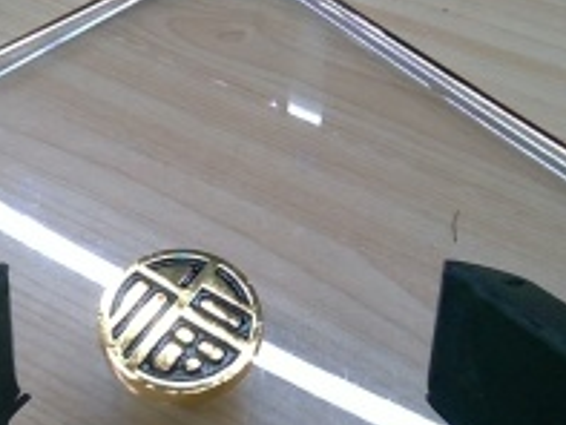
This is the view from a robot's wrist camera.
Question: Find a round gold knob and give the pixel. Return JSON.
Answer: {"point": [182, 320]}

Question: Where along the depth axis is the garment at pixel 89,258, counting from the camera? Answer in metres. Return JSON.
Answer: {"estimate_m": null}

